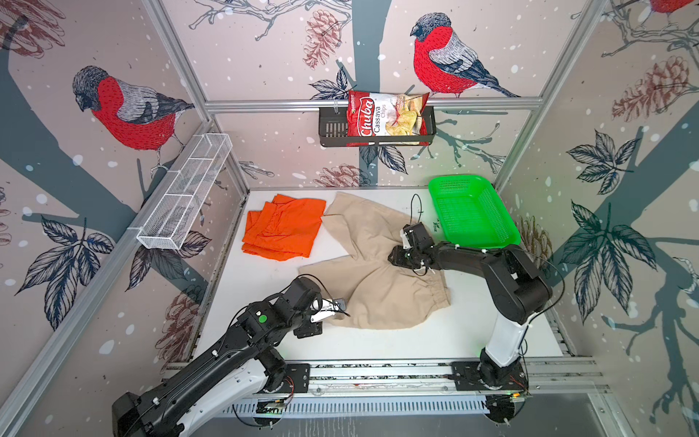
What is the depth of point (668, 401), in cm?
59.8
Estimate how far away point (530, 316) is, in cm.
53.1
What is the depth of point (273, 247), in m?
1.00
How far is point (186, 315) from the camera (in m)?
0.87
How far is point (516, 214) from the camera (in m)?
1.14
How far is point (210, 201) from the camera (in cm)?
102.0
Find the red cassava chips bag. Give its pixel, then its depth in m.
(374, 119), 0.896 m
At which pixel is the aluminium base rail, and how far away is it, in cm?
(545, 374), 76.4 cm
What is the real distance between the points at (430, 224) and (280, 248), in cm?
60.5
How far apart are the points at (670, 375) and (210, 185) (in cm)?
124.9
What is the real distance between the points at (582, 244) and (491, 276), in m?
0.50
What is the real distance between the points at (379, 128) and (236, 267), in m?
0.73
